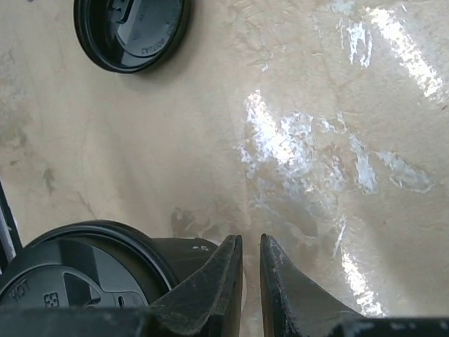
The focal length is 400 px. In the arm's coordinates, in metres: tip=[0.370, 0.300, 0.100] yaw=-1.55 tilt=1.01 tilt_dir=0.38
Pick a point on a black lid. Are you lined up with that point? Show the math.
Black lid: at (130, 2)
Spot straight below the gripper: (324, 233)
Offset right in the image: about -0.139 m
Offset up in the image: about 0.163 m
Image right, in the arm's axes = (cos(yaw), sin(yaw)) = (cos(-1.55), sin(-1.55)) = (0.021, -1.000)
Image up, in the arm's axes = (-sin(yaw), cos(yaw)) = (1.000, 0.021)
Move = offset right * image right + offset up * image up = -0.139 * (0.021, -1.000) + 0.163 * (1.000, 0.021) = (0.160, 0.142) m
Target = tip + move = (0.370, 0.300) + (0.160, 0.142) = (0.530, 0.442) m
Length of the move = sqrt(0.160^2 + 0.142^2) = 0.214 m
Lined up (within 0.02 m)? 0.214 >= 0.02, so no
